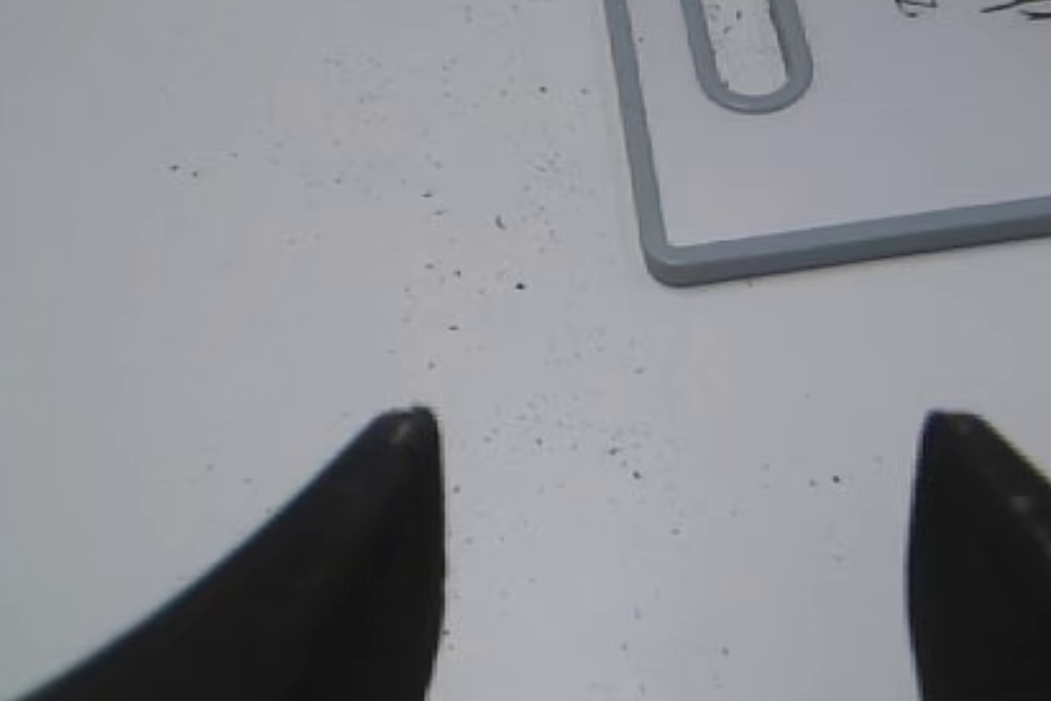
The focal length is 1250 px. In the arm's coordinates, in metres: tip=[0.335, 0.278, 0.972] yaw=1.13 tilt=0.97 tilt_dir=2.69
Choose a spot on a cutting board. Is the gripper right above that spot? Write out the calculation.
Cutting board: at (852, 172)
Where the gripper would land: below the image
Gap right in the image ≈ 0.063 m
Gap up in the image ≈ 0.191 m
Image right, in the arm's axes = (cos(yaw), sin(yaw)) = (cos(1.13), sin(1.13)) = (0.427, 0.904)
Image up, in the arm's axes = (-sin(yaw), cos(yaw)) = (-0.904, 0.427)
Move = gap right · image right + gap up · image up = 0.063 · (0.427, 0.904) + 0.191 · (-0.904, 0.427) = (-0.146, 0.139) m
Target = tip + move = (0.335, 0.278) + (-0.146, 0.139) = (0.189, 0.417) m
Distance to move = √((-0.146)² + 0.139²) = 0.202 m
Lined up (within 0.02 m)? 0.202 ≥ 0.02, so no
